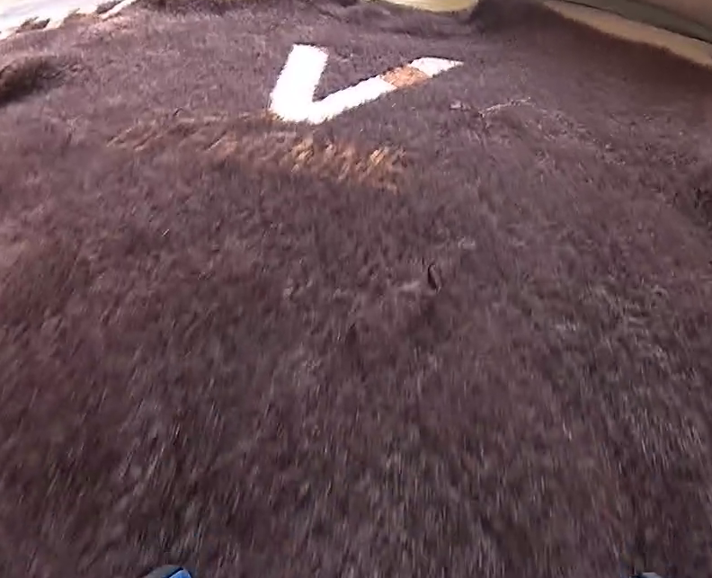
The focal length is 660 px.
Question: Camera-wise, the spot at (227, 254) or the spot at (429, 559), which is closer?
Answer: The spot at (429, 559)

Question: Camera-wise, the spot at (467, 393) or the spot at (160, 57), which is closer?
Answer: The spot at (467, 393)

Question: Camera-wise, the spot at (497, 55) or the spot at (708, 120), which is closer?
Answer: The spot at (708, 120)

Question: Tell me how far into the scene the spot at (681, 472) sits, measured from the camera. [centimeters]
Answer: 17.0 cm

